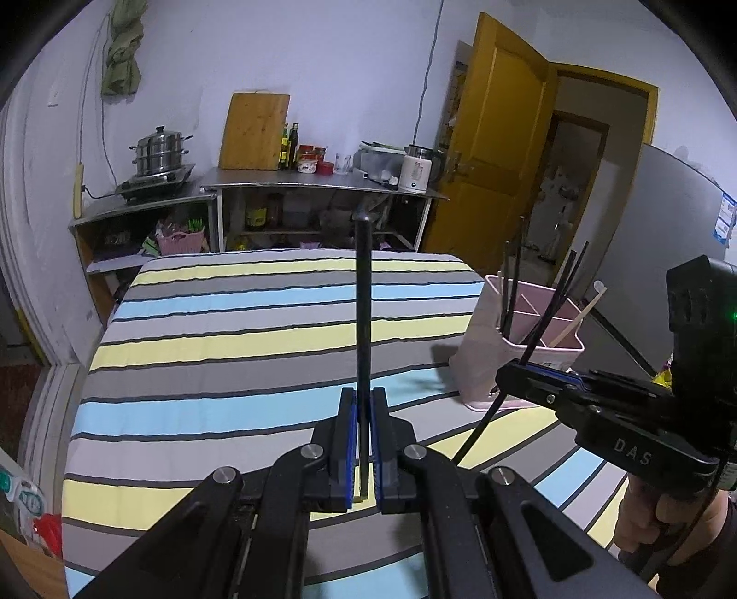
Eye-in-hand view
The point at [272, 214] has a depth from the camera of 139.1cm.
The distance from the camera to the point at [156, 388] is 25.8cm.
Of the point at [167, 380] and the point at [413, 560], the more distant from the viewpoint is the point at [167, 380].
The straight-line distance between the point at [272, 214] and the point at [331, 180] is 40.0cm.
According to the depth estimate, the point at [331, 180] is 120.1cm from the camera.
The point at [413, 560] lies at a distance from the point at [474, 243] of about 187.8cm.
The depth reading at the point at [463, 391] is 33.9cm.
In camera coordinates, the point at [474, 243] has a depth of 176.1cm.
